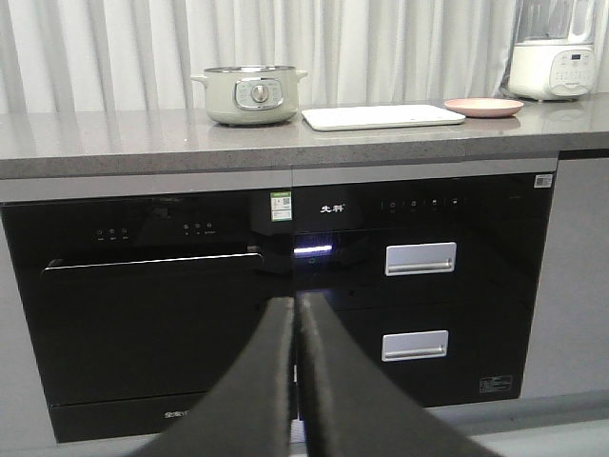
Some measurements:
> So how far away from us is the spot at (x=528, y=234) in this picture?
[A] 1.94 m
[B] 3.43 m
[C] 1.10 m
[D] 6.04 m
[C] 1.10 m
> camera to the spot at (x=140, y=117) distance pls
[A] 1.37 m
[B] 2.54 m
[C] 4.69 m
[A] 1.37 m
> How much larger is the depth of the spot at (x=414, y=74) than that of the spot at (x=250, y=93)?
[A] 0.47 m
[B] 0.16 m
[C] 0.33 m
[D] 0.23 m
[A] 0.47 m
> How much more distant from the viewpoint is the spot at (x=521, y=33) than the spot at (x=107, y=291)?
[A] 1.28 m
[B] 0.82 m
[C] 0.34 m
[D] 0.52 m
[D] 0.52 m
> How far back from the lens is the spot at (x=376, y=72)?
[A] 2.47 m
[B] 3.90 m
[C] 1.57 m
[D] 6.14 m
[C] 1.57 m
